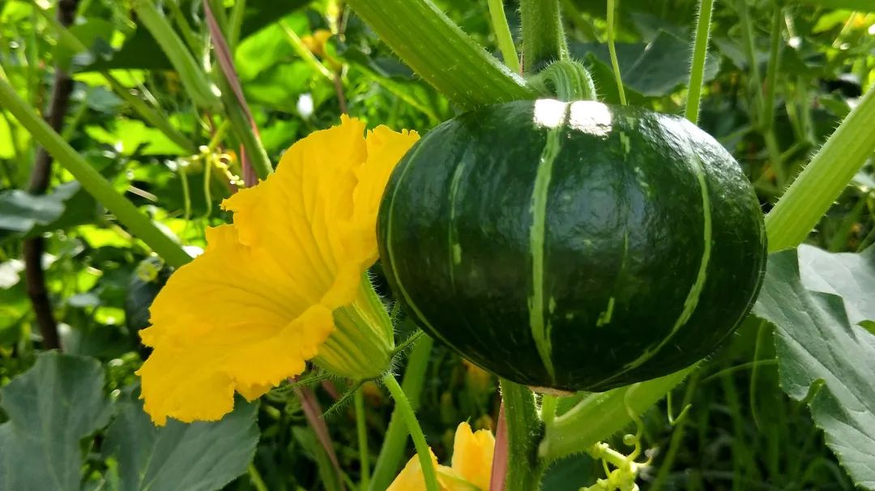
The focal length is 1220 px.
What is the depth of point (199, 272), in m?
0.50
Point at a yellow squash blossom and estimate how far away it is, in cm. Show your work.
Position in the image: (279, 282)
Endpoints: (161, 424), (403, 132)
Size in pixels = sqrt((403 - 161)**2 + (424 - 132)**2) = 379 px
True size ~ 15.4 cm
Distance from the camera = focal length * true size / size in pixels = 1220 * 15.4 / 379 = 49.6 cm
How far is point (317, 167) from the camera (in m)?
0.49
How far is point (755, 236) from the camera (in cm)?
44.0
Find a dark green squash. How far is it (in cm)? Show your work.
Position in the image: (571, 241)
Endpoints: (377, 226), (763, 258)
Size in pixels = sqrt((763 - 377)**2 + (258 - 226)**2) = 387 px
True size ~ 13.6 cm
Distance from the camera = focal length * true size / size in pixels = 1220 * 13.6 / 387 = 42.9 cm
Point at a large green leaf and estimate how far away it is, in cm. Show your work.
Position in the image: (179, 449)
Endpoints: (104, 450), (254, 446)
Size in pixels = sqrt((254 - 104)**2 + (450 - 446)**2) = 150 px
True size ~ 7.9 cm
Distance from the camera = focal length * true size / size in pixels = 1220 * 7.9 / 150 = 64.3 cm
